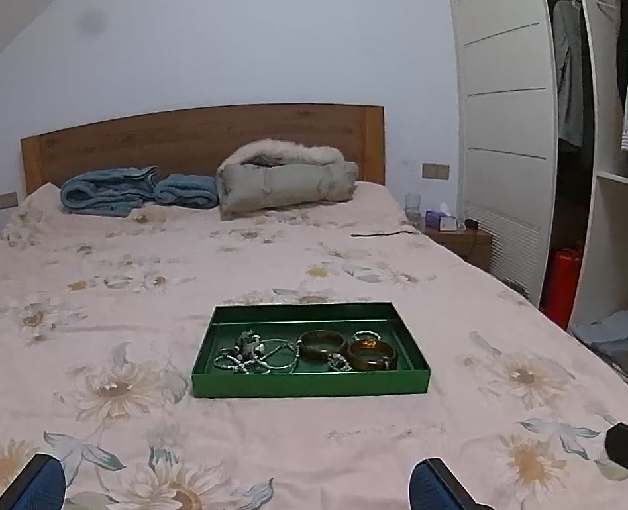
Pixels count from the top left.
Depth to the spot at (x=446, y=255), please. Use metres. 1.13
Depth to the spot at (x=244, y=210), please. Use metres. 1.50
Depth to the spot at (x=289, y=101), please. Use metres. 1.92
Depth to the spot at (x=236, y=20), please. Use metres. 1.78
